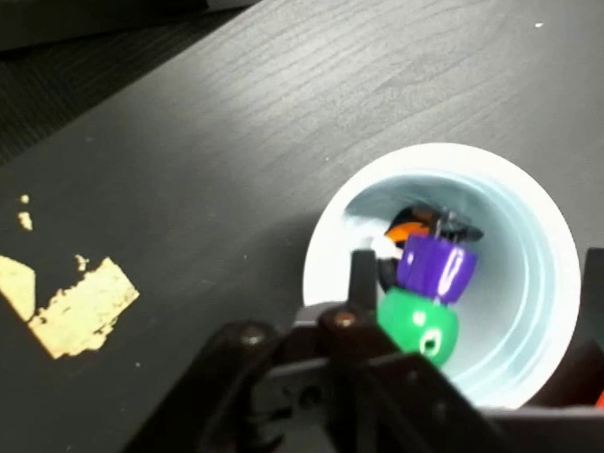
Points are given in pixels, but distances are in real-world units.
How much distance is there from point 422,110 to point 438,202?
0.220 ft

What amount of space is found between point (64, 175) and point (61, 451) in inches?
5.31

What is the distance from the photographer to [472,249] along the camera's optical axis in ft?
0.87

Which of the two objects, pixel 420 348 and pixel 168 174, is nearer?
pixel 420 348

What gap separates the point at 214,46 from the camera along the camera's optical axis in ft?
0.98

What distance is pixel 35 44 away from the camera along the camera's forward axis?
0.99 meters

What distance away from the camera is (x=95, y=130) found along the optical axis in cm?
29.7

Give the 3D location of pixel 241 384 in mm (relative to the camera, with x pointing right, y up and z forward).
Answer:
(-10, -27, 103)

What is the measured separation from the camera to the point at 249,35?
11.86 inches

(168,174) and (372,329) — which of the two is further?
(168,174)

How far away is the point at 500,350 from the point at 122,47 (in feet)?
3.14

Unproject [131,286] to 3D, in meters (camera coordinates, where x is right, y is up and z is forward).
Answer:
(-0.083, -0.030, 0.301)

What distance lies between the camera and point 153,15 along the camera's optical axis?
1.00 meters

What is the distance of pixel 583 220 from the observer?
316mm

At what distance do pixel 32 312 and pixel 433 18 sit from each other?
0.829 ft

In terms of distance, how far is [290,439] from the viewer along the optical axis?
0.31m

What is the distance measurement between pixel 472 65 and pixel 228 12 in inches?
31.66

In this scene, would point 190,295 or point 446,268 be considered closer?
point 446,268

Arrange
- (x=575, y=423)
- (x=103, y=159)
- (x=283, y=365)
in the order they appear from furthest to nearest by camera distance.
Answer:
(x=103, y=159), (x=283, y=365), (x=575, y=423)

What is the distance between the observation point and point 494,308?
0.24 m

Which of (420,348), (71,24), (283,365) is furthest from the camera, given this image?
(71,24)

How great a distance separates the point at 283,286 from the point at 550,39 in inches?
7.99

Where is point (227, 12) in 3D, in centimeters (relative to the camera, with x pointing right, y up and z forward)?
(-12.7, 37.5, 103.0)
